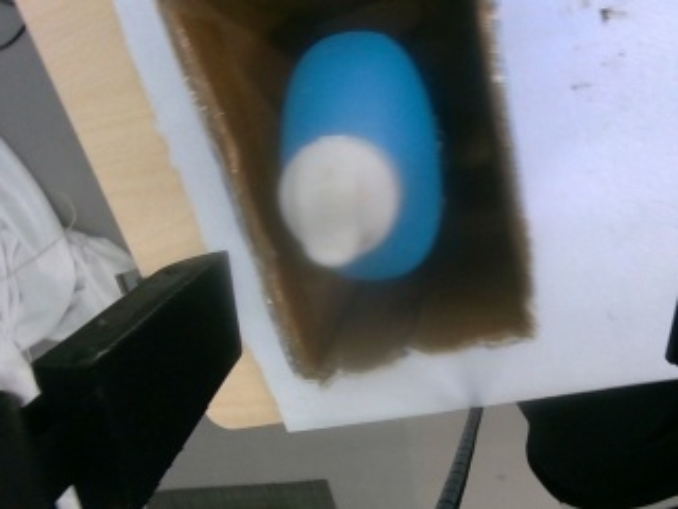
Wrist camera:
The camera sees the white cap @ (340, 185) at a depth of 4.7 inches.
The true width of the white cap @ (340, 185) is 1.3 inches.
